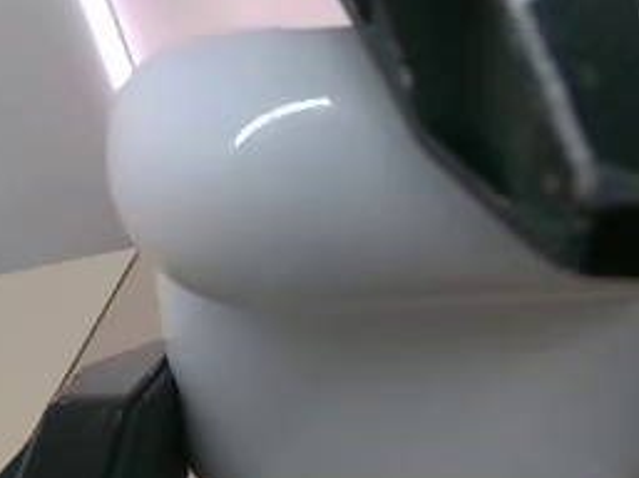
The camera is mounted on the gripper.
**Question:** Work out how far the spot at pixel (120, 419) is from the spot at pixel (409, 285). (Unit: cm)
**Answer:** 2.5 cm

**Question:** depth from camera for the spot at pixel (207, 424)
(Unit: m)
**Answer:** 0.087 m

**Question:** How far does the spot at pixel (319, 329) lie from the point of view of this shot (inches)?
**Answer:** 3.2 in

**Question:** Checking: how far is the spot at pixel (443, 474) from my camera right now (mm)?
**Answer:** 86 mm

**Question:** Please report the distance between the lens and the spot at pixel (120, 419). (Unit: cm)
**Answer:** 7.6 cm

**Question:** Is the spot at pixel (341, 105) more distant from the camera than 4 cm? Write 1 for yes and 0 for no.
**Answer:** 1

